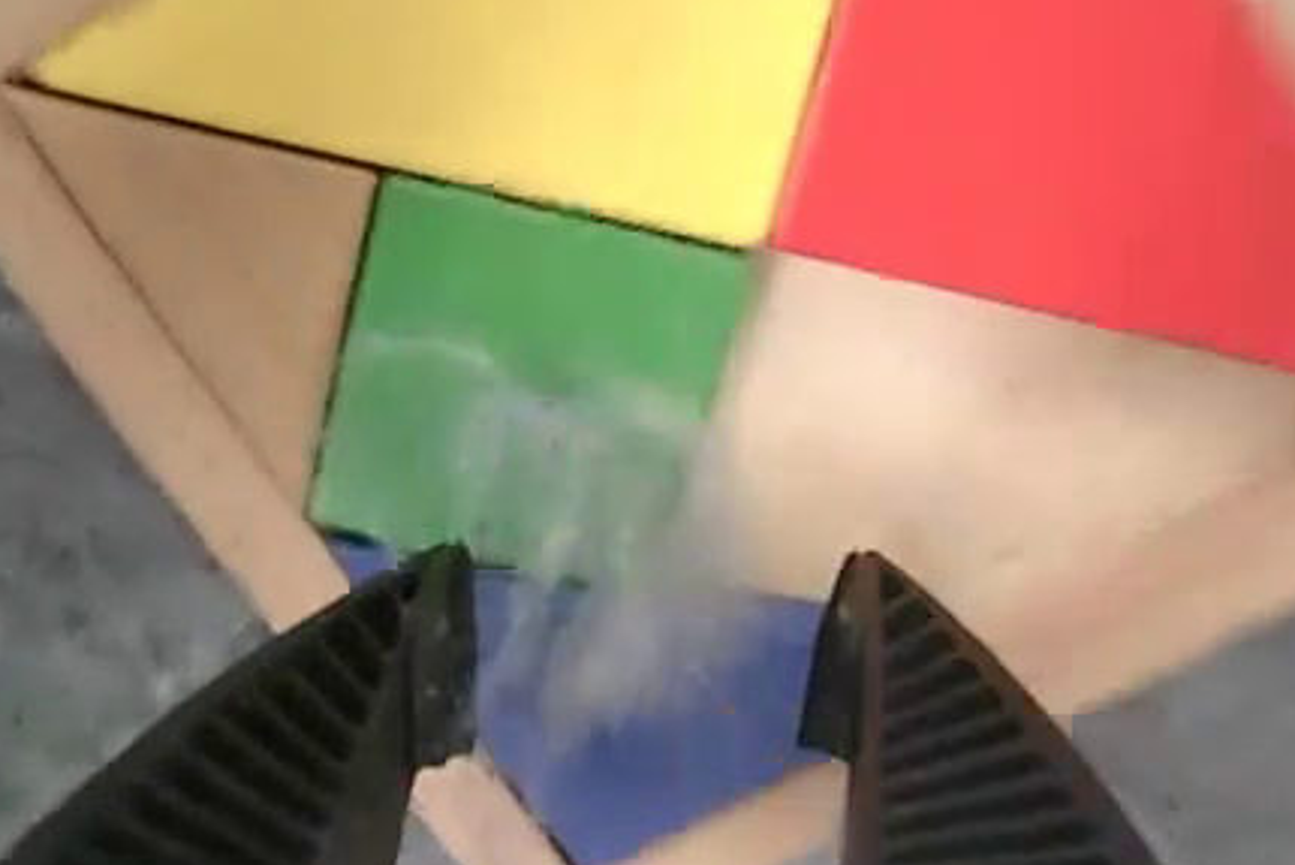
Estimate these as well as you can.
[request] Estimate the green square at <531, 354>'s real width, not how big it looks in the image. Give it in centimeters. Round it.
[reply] About 4 centimeters, judging by the image.
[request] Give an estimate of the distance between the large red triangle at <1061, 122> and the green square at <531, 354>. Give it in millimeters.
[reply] About 54 millimeters.
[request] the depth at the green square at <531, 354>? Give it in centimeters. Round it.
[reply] Around 13 centimeters.
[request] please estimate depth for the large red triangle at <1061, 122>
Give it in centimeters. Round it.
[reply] Somewhere near 13 centimeters.
